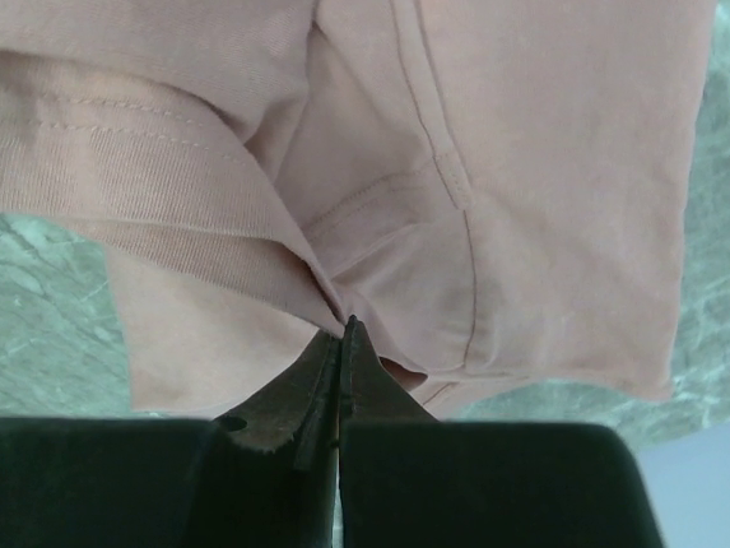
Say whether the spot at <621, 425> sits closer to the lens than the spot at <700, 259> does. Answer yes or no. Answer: No
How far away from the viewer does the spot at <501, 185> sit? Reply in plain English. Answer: Somewhere near 8.0 inches.
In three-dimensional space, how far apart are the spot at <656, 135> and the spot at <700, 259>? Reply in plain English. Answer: Best guess: 3.7 inches.
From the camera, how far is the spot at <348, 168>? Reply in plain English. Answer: Its depth is about 7.2 inches.
